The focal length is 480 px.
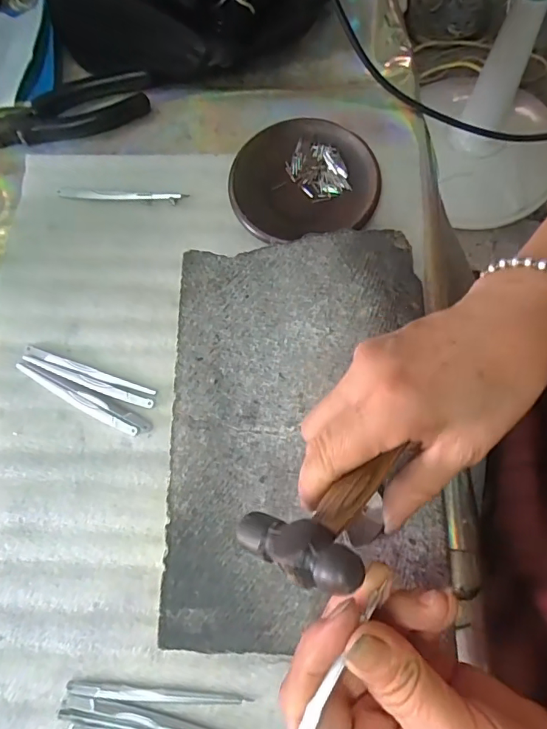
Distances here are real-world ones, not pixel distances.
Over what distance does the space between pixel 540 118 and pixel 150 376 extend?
43.85 inches

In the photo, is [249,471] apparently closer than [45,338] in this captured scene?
Yes

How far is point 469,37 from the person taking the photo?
108.9 centimetres

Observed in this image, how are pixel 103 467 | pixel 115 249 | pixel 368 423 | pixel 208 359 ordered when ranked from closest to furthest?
pixel 368 423 → pixel 208 359 → pixel 103 467 → pixel 115 249

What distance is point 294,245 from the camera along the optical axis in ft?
1.018

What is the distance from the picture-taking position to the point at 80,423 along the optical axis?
1.104 ft

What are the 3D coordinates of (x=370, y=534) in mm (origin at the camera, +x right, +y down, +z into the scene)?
(48, 85, 241)

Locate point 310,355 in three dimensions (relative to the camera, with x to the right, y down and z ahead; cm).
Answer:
(2.2, -0.5, 28.8)

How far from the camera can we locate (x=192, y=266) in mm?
308

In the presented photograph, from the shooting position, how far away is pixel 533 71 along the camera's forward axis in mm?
1152

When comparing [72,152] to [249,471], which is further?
[72,152]

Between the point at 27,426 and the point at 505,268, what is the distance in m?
0.316

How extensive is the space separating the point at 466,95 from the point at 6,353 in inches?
44.22

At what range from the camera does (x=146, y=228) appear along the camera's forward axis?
14.95 inches

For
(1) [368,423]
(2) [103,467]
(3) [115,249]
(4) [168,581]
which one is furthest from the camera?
(3) [115,249]

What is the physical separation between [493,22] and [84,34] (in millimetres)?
1023

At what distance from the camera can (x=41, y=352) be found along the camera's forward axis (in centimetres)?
35.3

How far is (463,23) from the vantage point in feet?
3.481

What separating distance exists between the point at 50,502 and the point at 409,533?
0.229 meters

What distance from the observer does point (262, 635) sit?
0.800 feet

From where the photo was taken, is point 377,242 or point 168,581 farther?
point 377,242

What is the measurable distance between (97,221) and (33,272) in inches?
2.50

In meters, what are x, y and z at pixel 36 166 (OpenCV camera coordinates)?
(-0.198, -0.165, 0.402)
